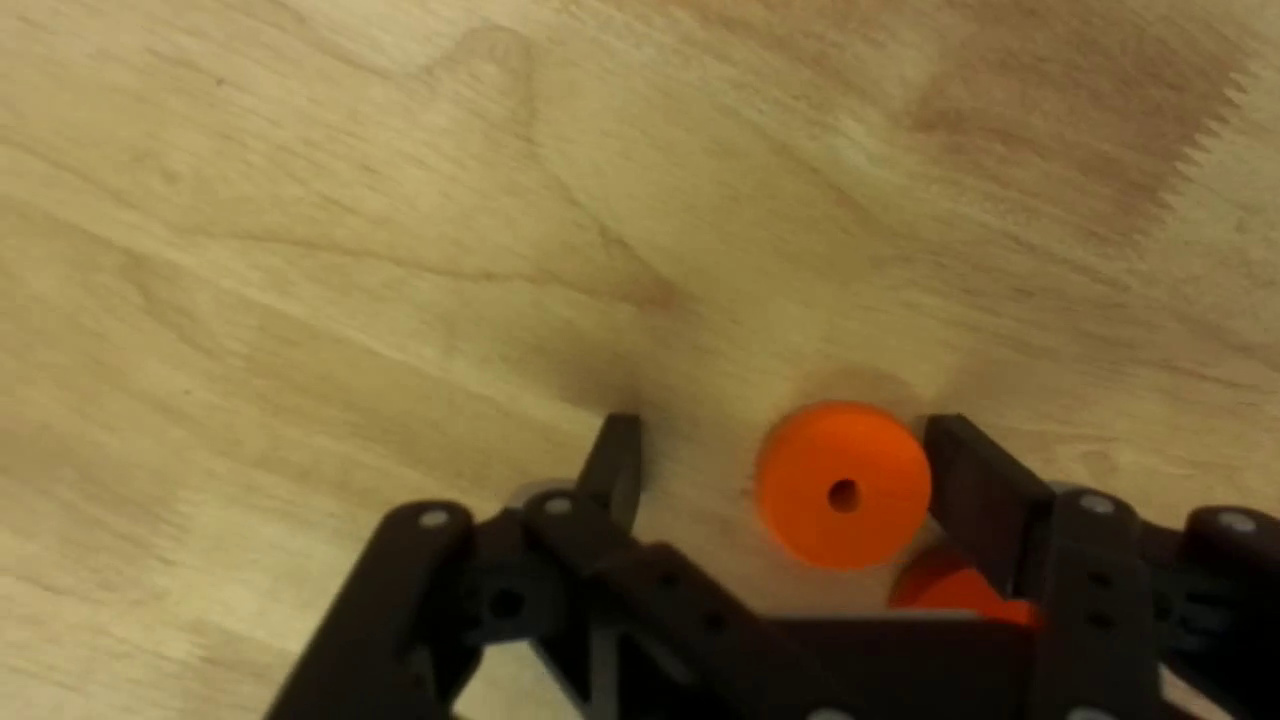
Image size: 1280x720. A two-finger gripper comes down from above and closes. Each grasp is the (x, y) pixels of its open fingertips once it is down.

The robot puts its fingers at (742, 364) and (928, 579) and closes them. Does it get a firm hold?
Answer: No

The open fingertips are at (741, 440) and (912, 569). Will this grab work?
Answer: No

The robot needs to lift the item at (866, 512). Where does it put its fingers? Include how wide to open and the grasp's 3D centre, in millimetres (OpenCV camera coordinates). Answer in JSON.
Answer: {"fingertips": [[718, 544], [950, 400]], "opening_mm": 60, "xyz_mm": [42, 24, 161]}

